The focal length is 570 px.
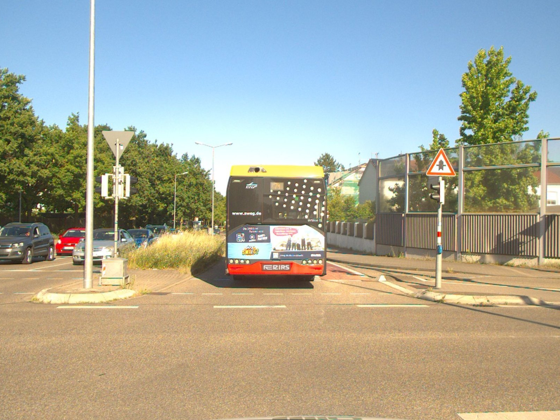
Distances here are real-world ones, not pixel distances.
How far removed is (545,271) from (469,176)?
7.56 metres

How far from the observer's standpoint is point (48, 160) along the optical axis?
4890cm

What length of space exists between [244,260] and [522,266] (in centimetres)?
1591

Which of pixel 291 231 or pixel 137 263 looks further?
pixel 137 263

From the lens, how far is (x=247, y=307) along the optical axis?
11.4m

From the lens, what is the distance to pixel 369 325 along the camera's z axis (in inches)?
361

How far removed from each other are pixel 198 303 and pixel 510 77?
75.7ft

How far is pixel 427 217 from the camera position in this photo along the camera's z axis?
95.1 feet

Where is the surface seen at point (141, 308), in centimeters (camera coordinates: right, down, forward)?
(-273, 186, 1121)

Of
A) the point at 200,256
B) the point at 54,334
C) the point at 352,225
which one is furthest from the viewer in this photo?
the point at 352,225

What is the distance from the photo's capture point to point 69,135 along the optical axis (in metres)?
53.0

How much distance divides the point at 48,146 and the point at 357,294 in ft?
149

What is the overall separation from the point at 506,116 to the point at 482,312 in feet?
69.7

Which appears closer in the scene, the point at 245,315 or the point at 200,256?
the point at 245,315

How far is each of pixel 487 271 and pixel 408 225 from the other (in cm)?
743

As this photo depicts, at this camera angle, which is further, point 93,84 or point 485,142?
point 485,142

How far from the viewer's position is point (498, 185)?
92.1 feet

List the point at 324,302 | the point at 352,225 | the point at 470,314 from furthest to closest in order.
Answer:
the point at 352,225, the point at 324,302, the point at 470,314

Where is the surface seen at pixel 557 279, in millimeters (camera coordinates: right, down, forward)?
(10016, 2392, 20276)

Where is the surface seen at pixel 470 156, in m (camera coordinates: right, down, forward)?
(9.87, -2.63, 29.14)

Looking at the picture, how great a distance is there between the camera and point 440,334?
8.32 m

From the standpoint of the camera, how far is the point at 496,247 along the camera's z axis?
84.5 feet

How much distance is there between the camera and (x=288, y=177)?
45.1 ft
